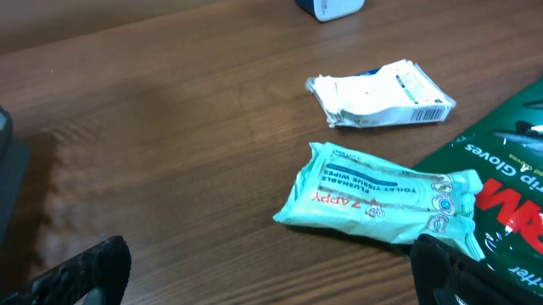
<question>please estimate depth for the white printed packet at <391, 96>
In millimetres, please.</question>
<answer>About 264 millimetres.</answer>
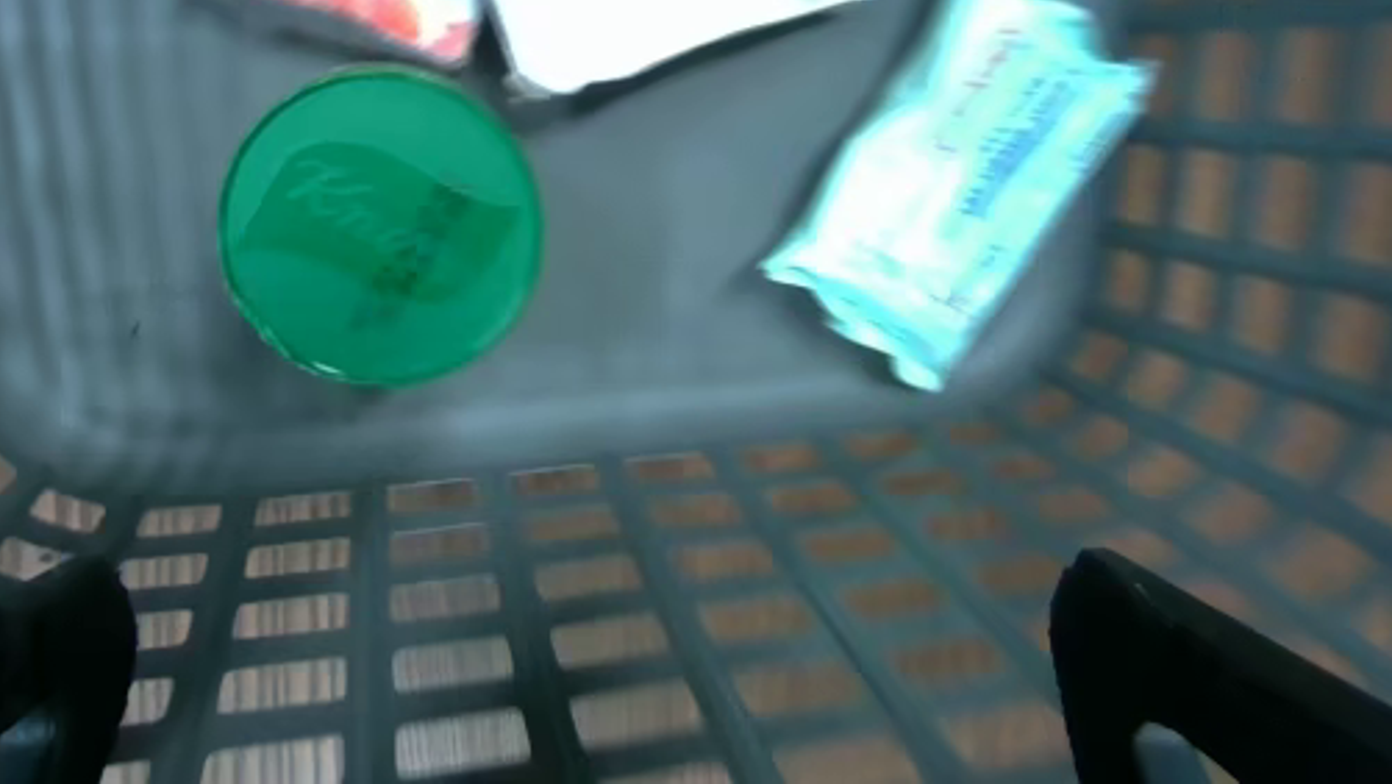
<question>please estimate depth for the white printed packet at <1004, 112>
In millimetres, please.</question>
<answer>About 268 millimetres.</answer>
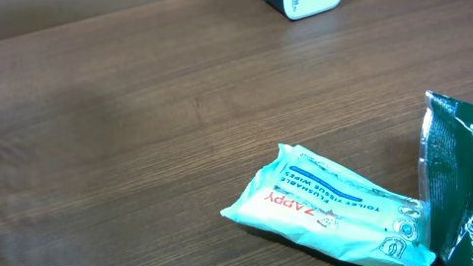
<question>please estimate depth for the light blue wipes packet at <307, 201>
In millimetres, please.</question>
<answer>About 194 millimetres.</answer>
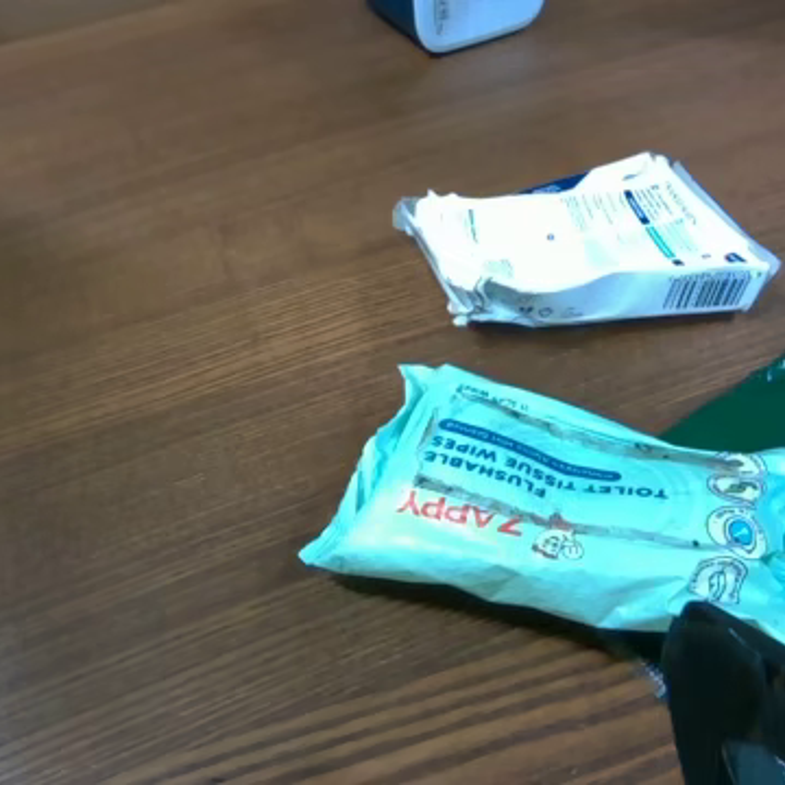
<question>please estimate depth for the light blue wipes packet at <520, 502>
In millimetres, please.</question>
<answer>About 183 millimetres.</answer>
